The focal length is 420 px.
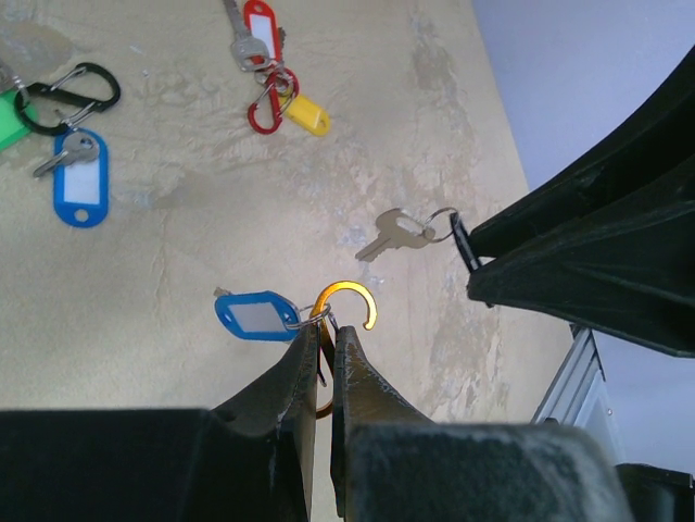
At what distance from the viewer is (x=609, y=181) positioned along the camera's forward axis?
6.07 inches

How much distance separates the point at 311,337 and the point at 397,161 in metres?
0.280

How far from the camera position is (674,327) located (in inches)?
5.76

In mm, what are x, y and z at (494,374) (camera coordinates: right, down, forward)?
(149, 115, 443)

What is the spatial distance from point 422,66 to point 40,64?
33.6 cm

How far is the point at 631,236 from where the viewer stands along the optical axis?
13.4 centimetres

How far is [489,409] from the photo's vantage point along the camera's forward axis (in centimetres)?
42.7

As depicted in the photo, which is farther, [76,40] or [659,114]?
[76,40]

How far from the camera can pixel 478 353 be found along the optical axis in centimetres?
42.6

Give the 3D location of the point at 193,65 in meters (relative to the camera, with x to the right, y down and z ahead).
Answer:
(-0.095, -0.119, 0.251)

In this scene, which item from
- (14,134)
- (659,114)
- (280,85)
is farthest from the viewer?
(280,85)

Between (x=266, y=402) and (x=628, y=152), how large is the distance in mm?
146

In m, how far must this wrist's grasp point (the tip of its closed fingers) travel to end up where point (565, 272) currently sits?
0.087

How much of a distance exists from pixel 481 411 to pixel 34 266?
38.3 centimetres

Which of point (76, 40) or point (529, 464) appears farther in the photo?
point (76, 40)

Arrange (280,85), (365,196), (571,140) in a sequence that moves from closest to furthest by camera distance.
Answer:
1. (280,85)
2. (365,196)
3. (571,140)

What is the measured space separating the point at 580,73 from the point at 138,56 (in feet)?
1.634

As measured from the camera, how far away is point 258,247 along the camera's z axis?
0.266 m

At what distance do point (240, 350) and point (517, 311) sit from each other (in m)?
0.363

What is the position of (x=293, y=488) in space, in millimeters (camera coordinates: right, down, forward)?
(-9, 34, 64)

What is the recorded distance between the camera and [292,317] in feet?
0.516

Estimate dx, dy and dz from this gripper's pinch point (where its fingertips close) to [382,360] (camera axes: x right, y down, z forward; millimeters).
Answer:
(31, 50, 181)

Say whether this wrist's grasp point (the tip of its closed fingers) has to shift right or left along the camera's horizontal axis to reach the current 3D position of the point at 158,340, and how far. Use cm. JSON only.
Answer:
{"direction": "left", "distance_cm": 9.2}

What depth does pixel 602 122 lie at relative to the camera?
1.682 ft

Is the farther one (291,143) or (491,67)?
(491,67)

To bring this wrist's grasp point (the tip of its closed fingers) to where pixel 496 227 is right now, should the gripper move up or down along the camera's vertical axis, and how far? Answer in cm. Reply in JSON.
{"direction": "up", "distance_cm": 4.0}

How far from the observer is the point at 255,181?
0.270 m
